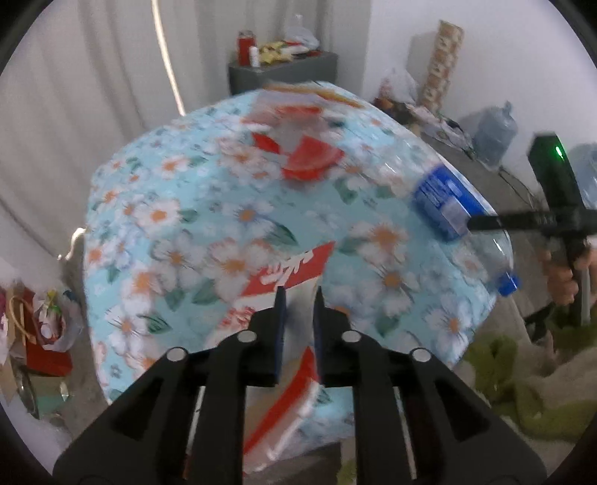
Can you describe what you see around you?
I'm looking down at a table with a flowery cloth, with a red and white plastic bag close to my gripper and a clear bottle lying on its side at the right. Someone at the right edge is holding a black device with a green light. Behind the table are a pale curtain, a small grey cabinet with things on top, and a large water bottle on the floor.

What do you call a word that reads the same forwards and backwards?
A palindrome

Depth of pixel [478, 346] from the viewer? Measure in cm. Just the number.
17.2

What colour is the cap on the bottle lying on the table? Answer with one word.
Blue

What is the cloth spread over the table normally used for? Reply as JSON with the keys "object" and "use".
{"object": "tablecloth", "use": "covering and protecting a table"}

For this photo, is pixel [440, 276] or the grey cabinet seen at [284, 71] closer to the camera?
pixel [440, 276]

